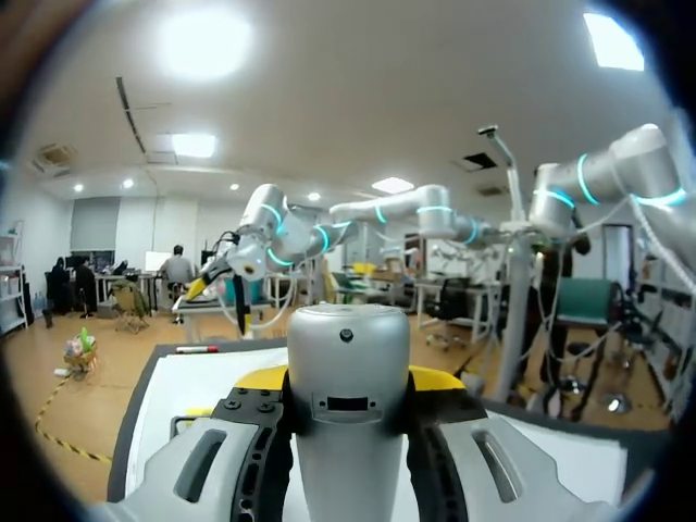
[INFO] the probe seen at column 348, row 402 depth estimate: 0.07 m.
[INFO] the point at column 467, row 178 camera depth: 3.50 m.
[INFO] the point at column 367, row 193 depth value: 4.74 m.
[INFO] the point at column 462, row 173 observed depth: 3.32 m.
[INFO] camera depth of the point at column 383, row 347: 0.08 m.
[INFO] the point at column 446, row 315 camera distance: 2.74 m.
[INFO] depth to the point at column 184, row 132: 1.90 m.
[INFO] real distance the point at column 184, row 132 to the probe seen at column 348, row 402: 3.30 m.
